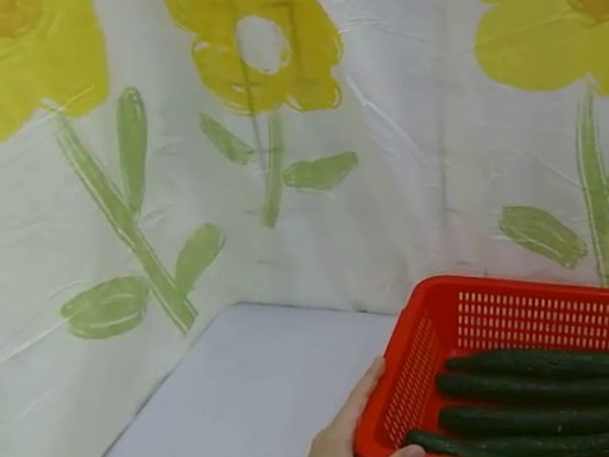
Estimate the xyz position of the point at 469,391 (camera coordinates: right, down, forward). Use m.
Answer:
(0.171, 0.193, 0.636)

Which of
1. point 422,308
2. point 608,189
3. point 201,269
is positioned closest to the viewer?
point 608,189

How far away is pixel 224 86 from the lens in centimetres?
65.6

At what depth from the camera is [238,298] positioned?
2.788 feet

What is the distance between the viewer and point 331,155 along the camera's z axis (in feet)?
2.229

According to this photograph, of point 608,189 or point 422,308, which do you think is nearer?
point 608,189

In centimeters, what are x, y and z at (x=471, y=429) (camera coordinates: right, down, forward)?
(16.1, 22.2, 59.5)

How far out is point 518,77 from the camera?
545 millimetres

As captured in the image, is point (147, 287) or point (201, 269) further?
point (201, 269)

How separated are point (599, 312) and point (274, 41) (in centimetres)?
46.9

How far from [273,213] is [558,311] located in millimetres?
350

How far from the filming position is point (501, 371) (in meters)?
0.642

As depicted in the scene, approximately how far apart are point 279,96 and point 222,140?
0.292ft

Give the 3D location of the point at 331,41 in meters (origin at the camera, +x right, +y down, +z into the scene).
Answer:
(0.023, -0.199, 0.588)

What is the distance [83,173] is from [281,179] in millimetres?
198

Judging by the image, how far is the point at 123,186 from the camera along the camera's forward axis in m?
0.647

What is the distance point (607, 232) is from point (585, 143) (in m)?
0.136

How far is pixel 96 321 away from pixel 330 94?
310mm

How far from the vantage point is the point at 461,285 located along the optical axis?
68.2 centimetres

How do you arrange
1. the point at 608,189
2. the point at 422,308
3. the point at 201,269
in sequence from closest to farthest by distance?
the point at 608,189
the point at 422,308
the point at 201,269

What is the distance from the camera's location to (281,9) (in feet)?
1.955

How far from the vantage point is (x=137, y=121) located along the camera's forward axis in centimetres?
68.2
